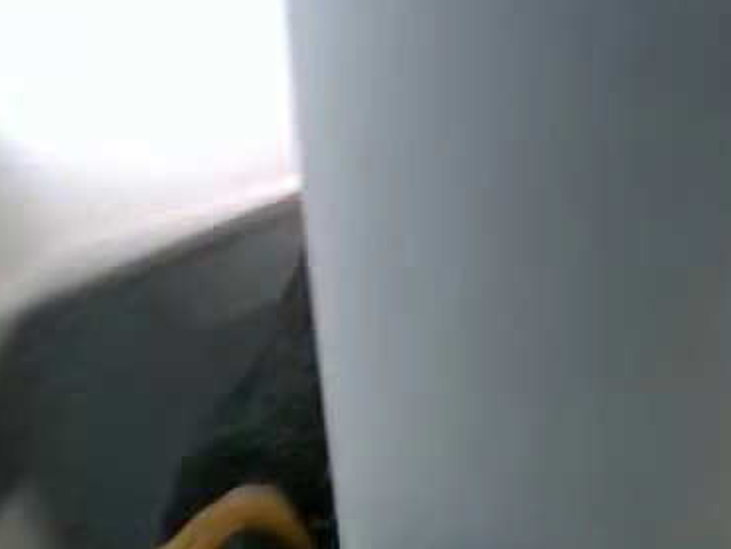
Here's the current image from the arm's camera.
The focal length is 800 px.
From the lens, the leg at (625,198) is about 4.5 cm away.
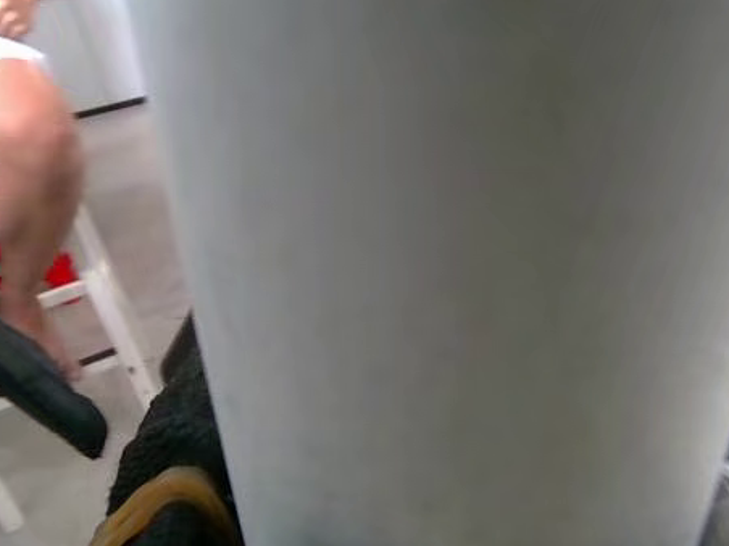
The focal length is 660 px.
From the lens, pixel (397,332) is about 5.1 cm away.
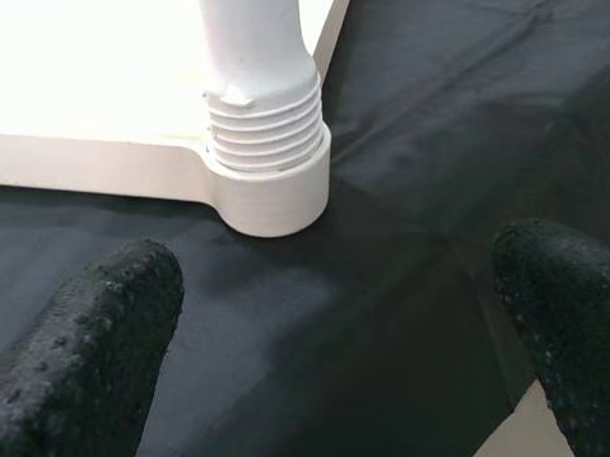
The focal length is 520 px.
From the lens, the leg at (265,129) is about 20.2 cm away.
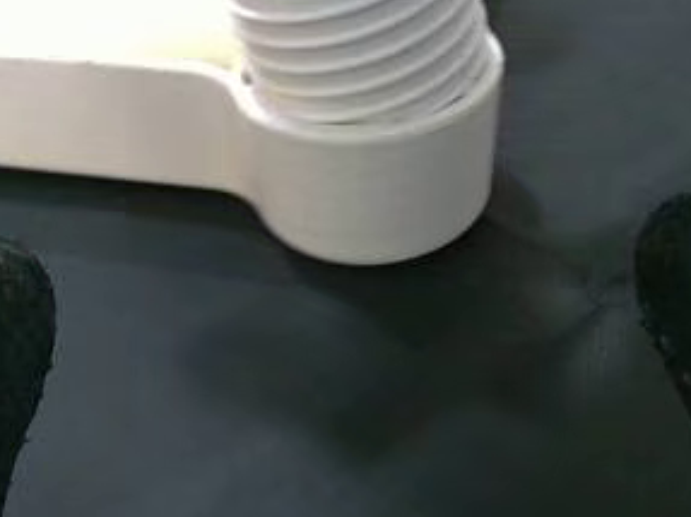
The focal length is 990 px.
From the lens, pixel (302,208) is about 19.6 cm away.
